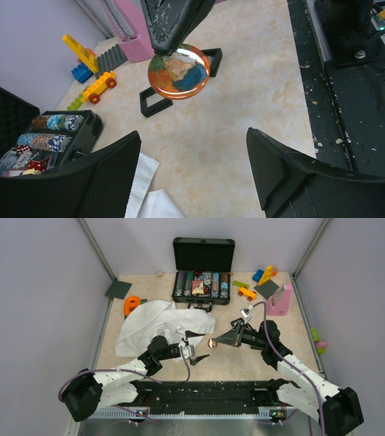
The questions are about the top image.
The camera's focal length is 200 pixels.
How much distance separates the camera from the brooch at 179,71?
Approx. 5.3 inches.
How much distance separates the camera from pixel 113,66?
Approx. 24.7 inches.
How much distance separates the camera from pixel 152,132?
Approx. 16.1 inches.
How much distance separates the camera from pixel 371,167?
Approx. 9.2 inches.
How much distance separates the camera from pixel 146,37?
Approx. 22.0 inches.
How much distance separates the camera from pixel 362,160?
Approx. 9.5 inches.
